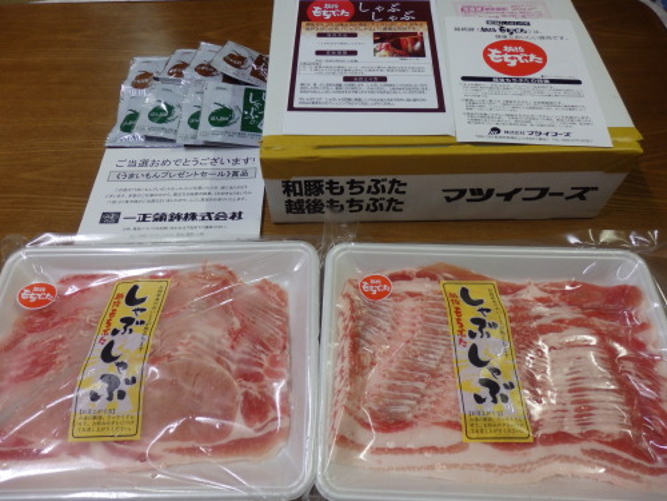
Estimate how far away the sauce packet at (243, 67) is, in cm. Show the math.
Endpoints: (212, 60), (266, 82)
Real span ≈ 7.0 cm
Span in the image = √((266 - 212)² + (82 - 60)²) = 58 px
Focal length ≈ 480 px
Distance from the camera = focal length × real span / span in the image = 480 × 7.0 / 58 = 57.9 cm
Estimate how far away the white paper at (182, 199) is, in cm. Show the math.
Endpoints: (90, 193), (263, 193)
Real span ≈ 18.0 cm
Span in the image = 263 - 90 = 173 px
Distance from the camera = focal length × real span / span in the image = 480 × 18.0 / 173 = 49.9 cm
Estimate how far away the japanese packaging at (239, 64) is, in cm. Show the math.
Endpoints: (212, 60), (266, 82)
Real span ≈ 6.9 cm
Span in the image = √((266 - 212)² + (82 - 60)²) = 58 px
Distance from the camera = focal length × real span / span in the image = 480 × 6.9 / 58 = 57.1 cm
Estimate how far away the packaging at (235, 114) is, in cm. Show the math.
Endpoints: (200, 114), (264, 114)
Real span ≈ 7.1 cm
Span in the image = 264 - 200 = 64 px
Distance from the camera = focal length × real span / span in the image = 480 × 7.1 / 64 = 53.2 cm
